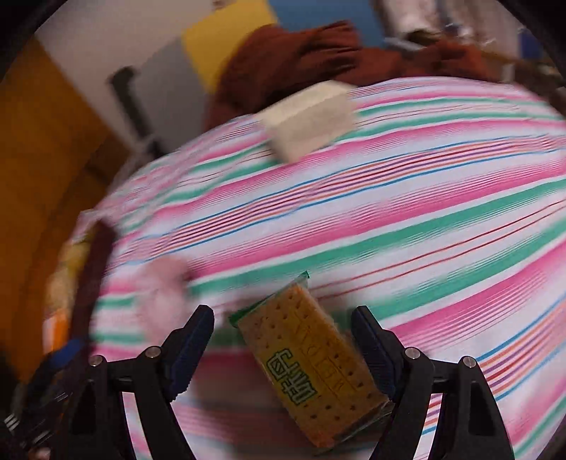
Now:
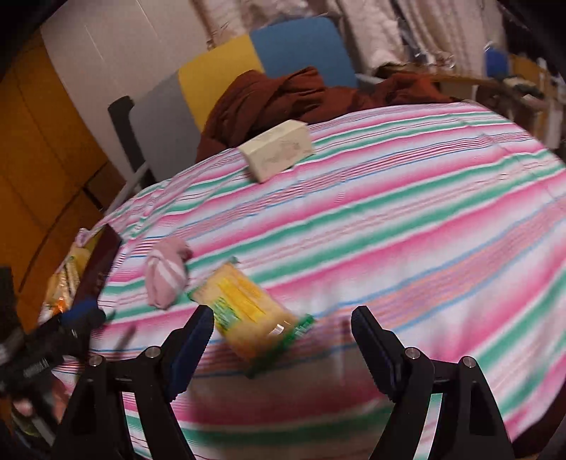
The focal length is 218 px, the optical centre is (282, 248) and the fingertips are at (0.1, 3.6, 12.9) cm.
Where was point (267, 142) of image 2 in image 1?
[297, 110]
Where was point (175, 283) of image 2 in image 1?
[171, 314]
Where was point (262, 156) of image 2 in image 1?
[290, 127]
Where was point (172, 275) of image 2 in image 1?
[168, 304]
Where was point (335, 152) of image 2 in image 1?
[388, 129]
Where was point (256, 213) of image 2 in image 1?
[283, 214]
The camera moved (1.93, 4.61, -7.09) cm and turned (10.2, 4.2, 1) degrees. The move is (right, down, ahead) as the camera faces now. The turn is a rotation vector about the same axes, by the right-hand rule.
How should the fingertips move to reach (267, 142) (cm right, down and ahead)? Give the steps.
Match in image 1: (297, 110)
Lens distortion: too large to triangulate
Depth by eye ≈ 26.5 cm
Right of the camera ≈ -1.9 cm
Down from the camera ≈ -14.0 cm
Offset = (right, down, depth) - fingertips = (-1.9, -14.0, 26.5) - (0.1, 3.6, 12.9) = (-2.0, -17.6, 13.6) cm
Would the fingertips close on that exact spot? no
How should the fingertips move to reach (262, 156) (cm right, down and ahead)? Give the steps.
Match in image 1: (290, 127)
Lens distortion: too large to triangulate
Depth by eye ≈ 27.2 cm
Right of the camera ≈ -2.6 cm
Down from the camera ≈ -12.3 cm
Offset = (right, down, depth) - fingertips = (-2.6, -12.3, 27.2) - (0.1, 3.6, 12.9) = (-2.7, -15.9, 14.3) cm
Would the fingertips close on that exact spot? no
